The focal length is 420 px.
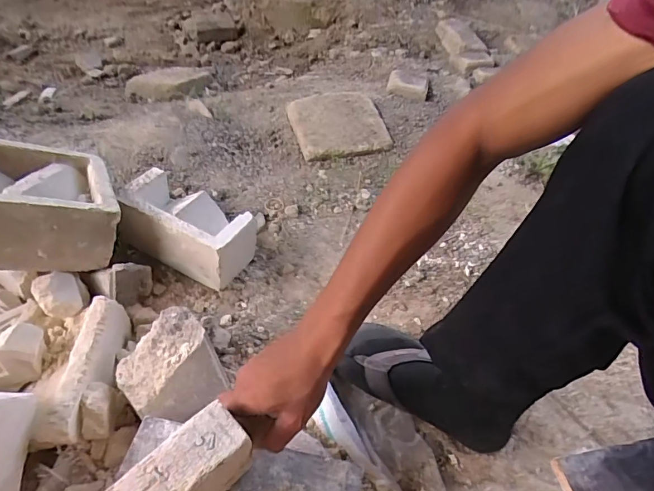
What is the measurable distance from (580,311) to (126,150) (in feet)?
2.717

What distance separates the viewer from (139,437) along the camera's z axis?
1.508ft

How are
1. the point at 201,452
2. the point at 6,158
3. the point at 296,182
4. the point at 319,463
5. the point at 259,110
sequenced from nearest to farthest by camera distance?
1. the point at 201,452
2. the point at 319,463
3. the point at 6,158
4. the point at 296,182
5. the point at 259,110

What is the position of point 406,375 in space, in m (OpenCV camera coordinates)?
(0.103, 0.168, 0.543)

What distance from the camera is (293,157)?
0.894 metres

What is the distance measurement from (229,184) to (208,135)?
0.592 ft

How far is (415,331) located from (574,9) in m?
2.000

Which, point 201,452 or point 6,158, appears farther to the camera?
point 6,158

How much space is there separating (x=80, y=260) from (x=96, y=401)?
0.674 ft

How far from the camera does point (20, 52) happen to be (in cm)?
148.0

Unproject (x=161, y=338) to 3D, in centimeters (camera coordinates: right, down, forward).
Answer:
(-20.0, 11.3, 51.5)

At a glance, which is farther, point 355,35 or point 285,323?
point 355,35

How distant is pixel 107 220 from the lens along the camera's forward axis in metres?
0.576

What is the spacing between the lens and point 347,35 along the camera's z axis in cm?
151.8

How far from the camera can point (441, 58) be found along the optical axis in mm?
1383

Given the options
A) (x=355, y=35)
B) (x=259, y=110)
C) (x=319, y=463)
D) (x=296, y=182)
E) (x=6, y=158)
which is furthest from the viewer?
(x=355, y=35)

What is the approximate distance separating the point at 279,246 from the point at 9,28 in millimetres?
1557

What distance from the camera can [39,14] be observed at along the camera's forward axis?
5.314 feet

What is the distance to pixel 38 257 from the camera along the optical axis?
1.832ft

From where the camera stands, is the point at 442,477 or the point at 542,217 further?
the point at 442,477

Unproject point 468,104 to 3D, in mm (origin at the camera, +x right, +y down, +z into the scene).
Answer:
(124, -125, 367)

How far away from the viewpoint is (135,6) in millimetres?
1803

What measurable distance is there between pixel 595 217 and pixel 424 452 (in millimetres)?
398
